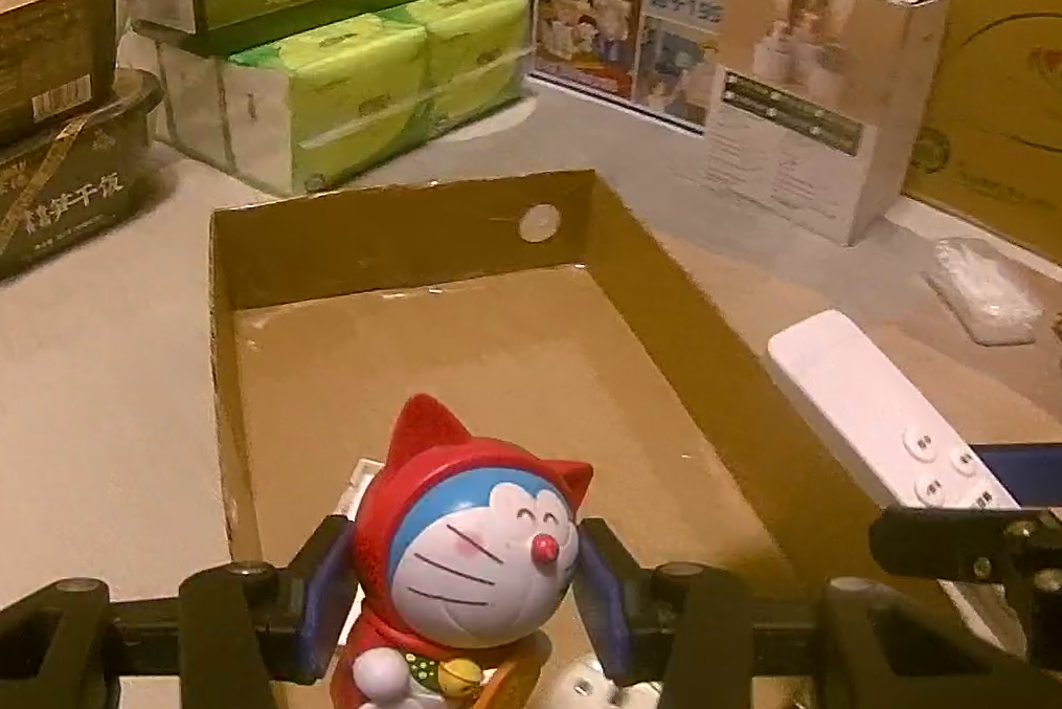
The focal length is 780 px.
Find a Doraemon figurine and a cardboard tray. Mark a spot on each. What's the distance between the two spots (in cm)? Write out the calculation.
Doraemon figurine: at (468, 538), depth ~ 12.9 cm
Cardboard tray: at (572, 345), depth ~ 40.2 cm
Offset in the image plane ~ 6.3 cm
Depth offset = 40.2 - 12.9 = 27.3 cm
Straight-line distance = sqrt(offset in the image plane**2 + depth offset**2) = sqrt(6.3**2 + 27.3**2) = 28.0 cm
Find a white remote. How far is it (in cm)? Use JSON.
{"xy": [904, 453], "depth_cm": 18.9}
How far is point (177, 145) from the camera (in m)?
0.57
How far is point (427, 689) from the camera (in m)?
0.14
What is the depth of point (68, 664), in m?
0.07
